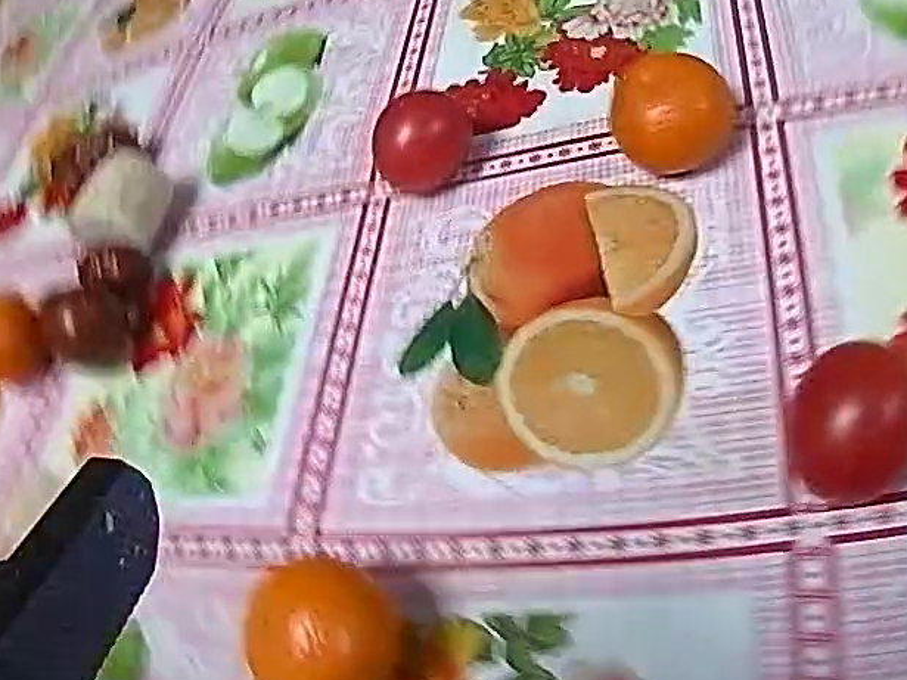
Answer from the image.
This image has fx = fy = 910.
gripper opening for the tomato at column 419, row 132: 2.9 cm.
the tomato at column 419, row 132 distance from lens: 26.9 cm.
